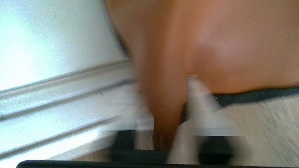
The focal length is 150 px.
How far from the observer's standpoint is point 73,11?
0.724ft

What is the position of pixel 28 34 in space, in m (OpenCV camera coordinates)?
(-0.165, -0.070, 0.204)

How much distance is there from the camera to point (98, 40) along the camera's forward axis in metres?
0.226

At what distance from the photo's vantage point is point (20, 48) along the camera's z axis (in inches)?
7.87

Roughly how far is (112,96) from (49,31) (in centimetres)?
12.8

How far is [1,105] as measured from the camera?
0.191m

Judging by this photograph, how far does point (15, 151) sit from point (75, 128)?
74 millimetres

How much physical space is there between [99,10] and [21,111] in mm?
177

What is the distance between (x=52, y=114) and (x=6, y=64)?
8.5 cm

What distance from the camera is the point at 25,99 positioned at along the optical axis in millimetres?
198

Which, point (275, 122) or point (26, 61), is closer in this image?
point (26, 61)

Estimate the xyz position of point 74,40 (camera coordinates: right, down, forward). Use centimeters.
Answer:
(-10.9, -6.6, 21.8)

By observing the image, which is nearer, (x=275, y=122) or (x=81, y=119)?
(x=81, y=119)

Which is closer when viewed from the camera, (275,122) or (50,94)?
(50,94)

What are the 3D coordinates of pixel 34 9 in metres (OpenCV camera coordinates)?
(-0.161, -0.106, 0.208)

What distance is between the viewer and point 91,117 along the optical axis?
216 mm

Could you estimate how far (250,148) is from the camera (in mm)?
357

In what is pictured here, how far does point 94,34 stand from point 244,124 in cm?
38.0

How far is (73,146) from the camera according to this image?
207 millimetres

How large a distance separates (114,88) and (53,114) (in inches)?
3.53

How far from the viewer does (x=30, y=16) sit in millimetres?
206
